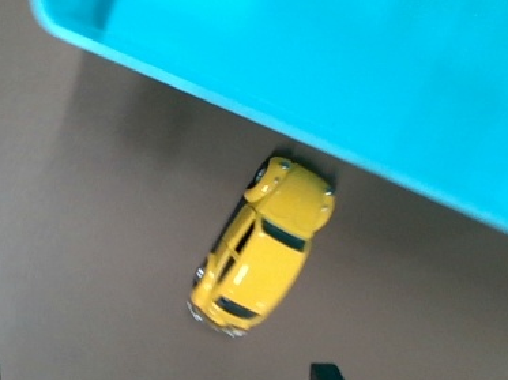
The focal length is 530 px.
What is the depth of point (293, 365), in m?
0.348
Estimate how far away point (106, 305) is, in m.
0.327
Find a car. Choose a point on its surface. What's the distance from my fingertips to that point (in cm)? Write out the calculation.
Where the fingertips would meet: pixel (159, 373), depth ≈ 16.4 cm
Car: pixel (263, 249), depth ≈ 29.4 cm
Ahead = object depth - fingertip depth = 29.4 - 16.4 = 13.0 cm
Right of the fingertips ≈ 4.9 cm
Down from the fingertips ≈ -2.2 cm
Distance = √(ahead² + right² + down²) = √(13.0² + 4.9² + (-2.2)²) = 14.1 cm
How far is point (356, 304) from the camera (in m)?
0.343
